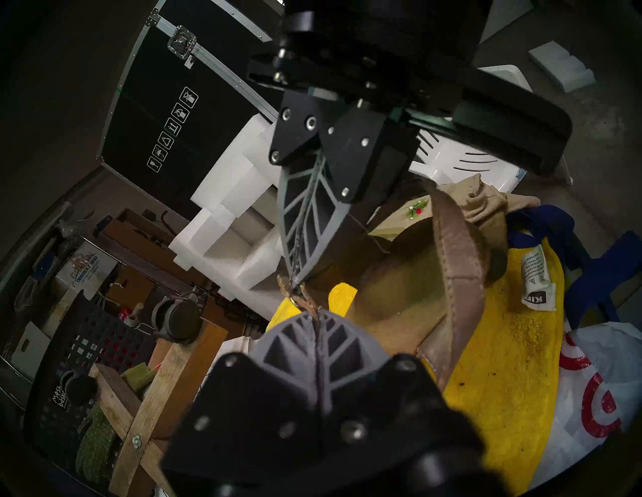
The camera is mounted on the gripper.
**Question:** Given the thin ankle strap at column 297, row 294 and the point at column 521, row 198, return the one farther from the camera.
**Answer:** point at column 521, row 198

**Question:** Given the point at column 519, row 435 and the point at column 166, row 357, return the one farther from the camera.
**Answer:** point at column 166, row 357

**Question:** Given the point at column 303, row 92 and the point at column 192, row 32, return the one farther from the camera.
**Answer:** point at column 192, row 32

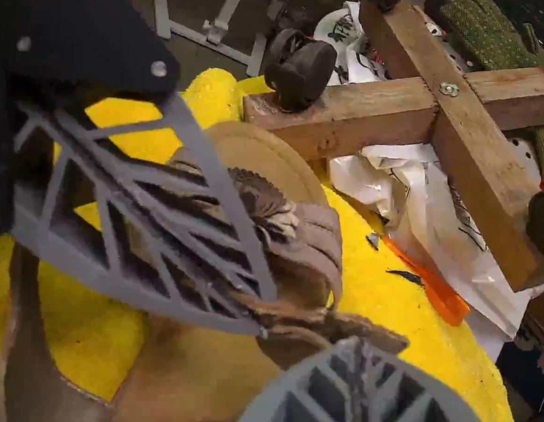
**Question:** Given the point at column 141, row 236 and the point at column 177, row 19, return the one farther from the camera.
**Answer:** point at column 177, row 19

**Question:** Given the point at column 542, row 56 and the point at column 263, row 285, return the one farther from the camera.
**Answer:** point at column 542, row 56

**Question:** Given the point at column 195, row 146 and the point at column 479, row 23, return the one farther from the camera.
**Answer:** point at column 479, row 23

